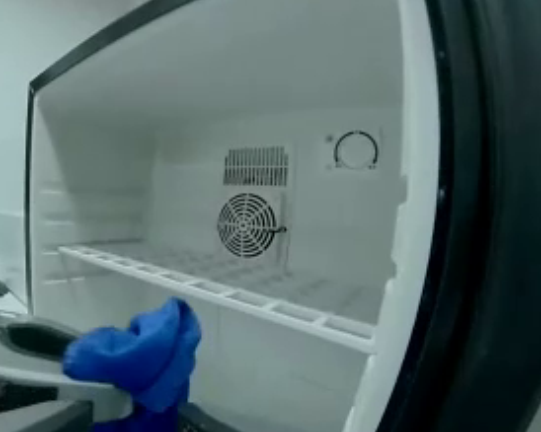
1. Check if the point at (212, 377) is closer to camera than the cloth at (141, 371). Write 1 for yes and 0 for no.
0
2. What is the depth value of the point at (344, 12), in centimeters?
The camera is 17.9 centimeters from the point at (344, 12).
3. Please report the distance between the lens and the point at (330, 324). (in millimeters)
That's 193 millimeters.
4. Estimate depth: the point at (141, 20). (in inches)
It's about 7.7 inches away.
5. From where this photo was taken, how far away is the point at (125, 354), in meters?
The camera is 0.115 meters from the point at (125, 354).
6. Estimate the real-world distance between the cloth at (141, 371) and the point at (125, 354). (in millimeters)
Around 12 millimeters.
